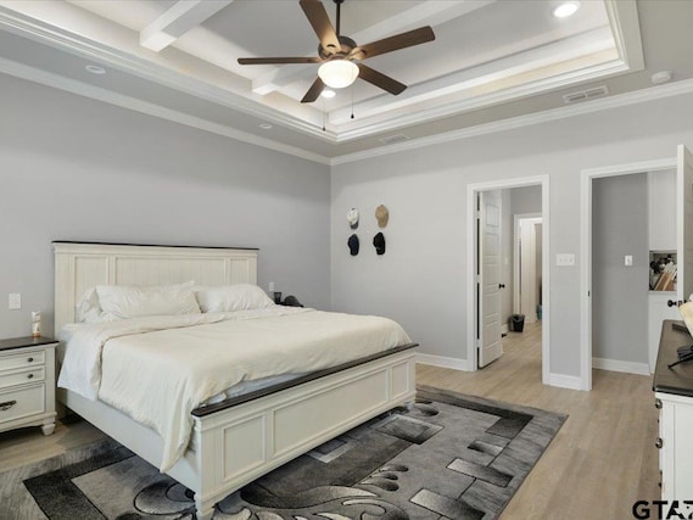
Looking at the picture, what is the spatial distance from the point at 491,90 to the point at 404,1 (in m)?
1.57

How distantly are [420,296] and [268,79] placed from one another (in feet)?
9.94

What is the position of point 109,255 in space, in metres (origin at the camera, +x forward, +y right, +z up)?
(3.64, -2.09, 0.04)

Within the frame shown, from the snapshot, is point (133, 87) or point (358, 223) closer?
point (133, 87)

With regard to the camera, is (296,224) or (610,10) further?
(296,224)

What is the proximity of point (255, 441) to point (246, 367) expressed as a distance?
16.2 inches

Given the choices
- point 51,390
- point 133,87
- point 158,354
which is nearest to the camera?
point 158,354

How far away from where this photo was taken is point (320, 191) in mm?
5933

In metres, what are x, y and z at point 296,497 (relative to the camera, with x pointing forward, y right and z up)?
(2.23, -0.27, -1.28)

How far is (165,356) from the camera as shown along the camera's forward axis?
7.27 feet

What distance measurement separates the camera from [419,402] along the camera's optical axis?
3.68 m

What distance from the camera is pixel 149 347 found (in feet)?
7.86

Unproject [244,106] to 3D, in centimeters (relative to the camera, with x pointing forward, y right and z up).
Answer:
(412, -102, 153)

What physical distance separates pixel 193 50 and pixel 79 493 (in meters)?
3.54

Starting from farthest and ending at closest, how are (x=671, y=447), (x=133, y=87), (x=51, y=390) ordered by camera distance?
(x=133, y=87) → (x=51, y=390) → (x=671, y=447)

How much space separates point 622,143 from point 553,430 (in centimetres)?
270

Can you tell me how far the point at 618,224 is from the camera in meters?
4.77

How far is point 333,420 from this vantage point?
277cm

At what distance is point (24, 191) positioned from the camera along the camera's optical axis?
10.7ft

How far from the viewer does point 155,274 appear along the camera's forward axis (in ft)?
13.0

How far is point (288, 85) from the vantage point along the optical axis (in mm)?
4496

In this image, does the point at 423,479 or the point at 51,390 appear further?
the point at 51,390

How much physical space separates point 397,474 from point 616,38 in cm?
325
